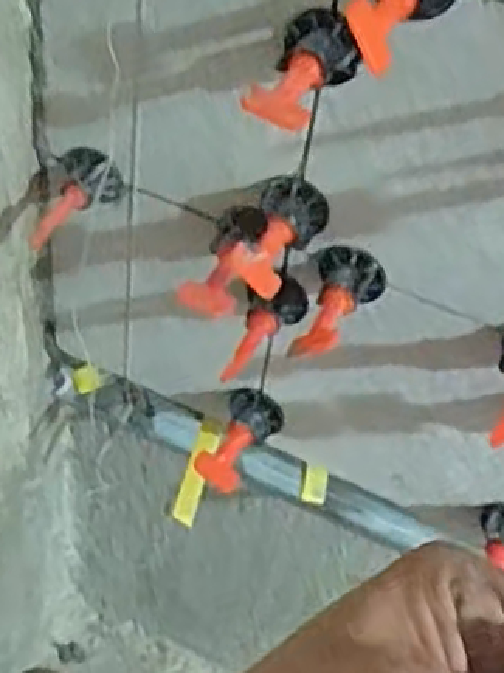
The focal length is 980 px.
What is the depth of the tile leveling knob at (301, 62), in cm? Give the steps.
Edge pixels: (340, 13), (272, 124)
True size: about 5.0 cm
Apparent size = sqrt((340 - 272)^2 + (124 - 13)^2) = 130 px
Distance from the camera = focal length * true size / apparent size = 980 * 5.0 / 130 = 37.7 cm
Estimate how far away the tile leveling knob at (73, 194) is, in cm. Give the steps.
Edge pixels: (28, 240), (125, 179)
True size: about 5.7 cm
Apparent size = sqrt((125 - 28)^2 + (240 - 179)^2) = 115 px
Distance from the camera = focal length * true size / apparent size = 980 * 5.7 / 115 = 48.6 cm
